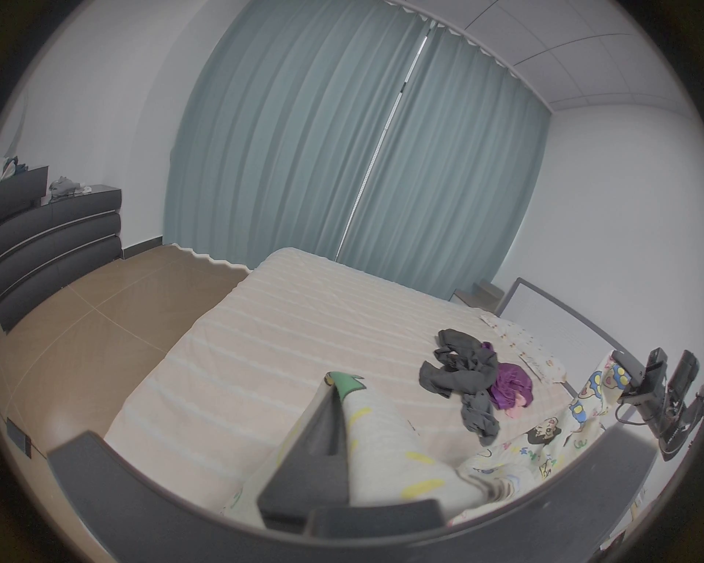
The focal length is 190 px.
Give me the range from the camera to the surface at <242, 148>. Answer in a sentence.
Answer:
In this image, the depth of the surface at <242, 148> is roughly 1.2 m.
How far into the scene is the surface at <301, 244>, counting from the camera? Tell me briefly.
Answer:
The camera depth at the surface at <301, 244> is 1.5 m.
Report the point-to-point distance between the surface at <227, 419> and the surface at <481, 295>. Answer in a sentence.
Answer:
A string stretched from the surface at <227, 419> to the surface at <481, 295> would measure 2.2 m.
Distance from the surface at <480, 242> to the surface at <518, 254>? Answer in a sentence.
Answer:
Going straight from the surface at <518, 254> to the surface at <480, 242> covers 0.5 m.
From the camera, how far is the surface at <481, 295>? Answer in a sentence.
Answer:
The surface at <481, 295> has a depth from the camera of 1.7 m.
